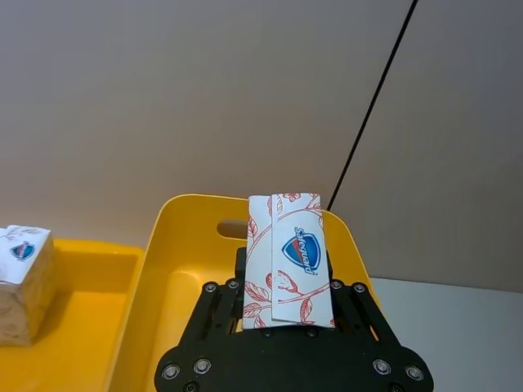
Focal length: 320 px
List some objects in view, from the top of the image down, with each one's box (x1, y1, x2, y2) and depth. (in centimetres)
yellow plastic bin: [109, 195, 372, 392]; 38.7 cm
yellow plastic bin: [0, 239, 143, 392]; 30.9 cm

